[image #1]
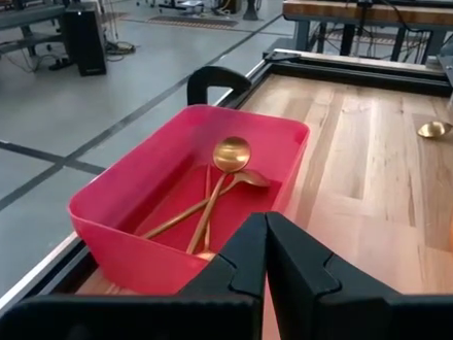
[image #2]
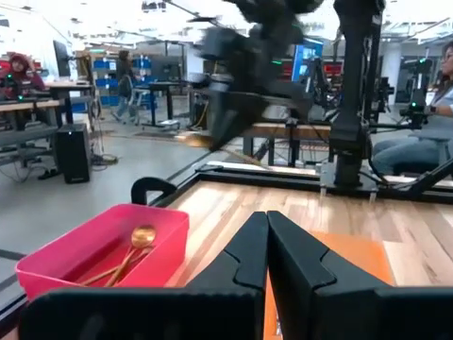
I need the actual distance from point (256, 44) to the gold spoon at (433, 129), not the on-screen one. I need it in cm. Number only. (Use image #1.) 391.9
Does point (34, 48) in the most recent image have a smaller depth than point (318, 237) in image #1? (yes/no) no
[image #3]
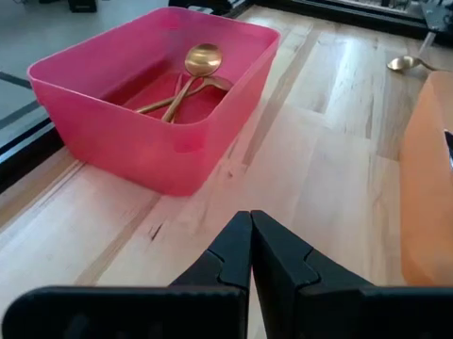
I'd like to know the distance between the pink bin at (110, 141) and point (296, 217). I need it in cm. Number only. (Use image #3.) 13.3
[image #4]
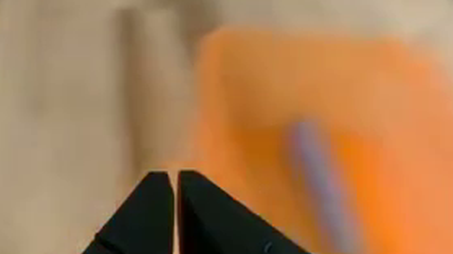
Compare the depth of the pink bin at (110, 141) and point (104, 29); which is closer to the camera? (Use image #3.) pink bin at (110, 141)
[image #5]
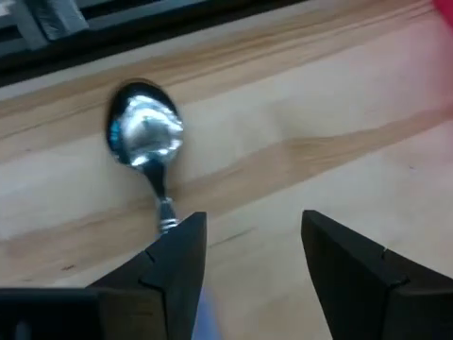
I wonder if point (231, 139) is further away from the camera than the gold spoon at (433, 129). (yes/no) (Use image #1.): no
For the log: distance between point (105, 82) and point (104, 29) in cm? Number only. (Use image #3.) 287.9
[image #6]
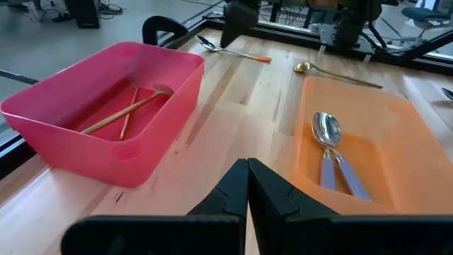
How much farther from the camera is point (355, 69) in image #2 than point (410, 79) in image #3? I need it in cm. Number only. 20.9
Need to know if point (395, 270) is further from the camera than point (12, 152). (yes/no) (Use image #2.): no
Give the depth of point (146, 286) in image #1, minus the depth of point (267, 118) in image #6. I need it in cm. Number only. -10.9
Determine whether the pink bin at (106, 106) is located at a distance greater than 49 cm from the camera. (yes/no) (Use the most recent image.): no
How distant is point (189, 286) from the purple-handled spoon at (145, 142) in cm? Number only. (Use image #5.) 8.0
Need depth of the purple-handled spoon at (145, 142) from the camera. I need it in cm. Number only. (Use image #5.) 13.9
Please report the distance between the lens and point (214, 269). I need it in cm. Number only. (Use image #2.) 6.4
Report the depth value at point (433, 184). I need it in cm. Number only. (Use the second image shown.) 63.5
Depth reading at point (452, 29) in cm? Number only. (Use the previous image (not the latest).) 18.0
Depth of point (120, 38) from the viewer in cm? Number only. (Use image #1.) 436.3
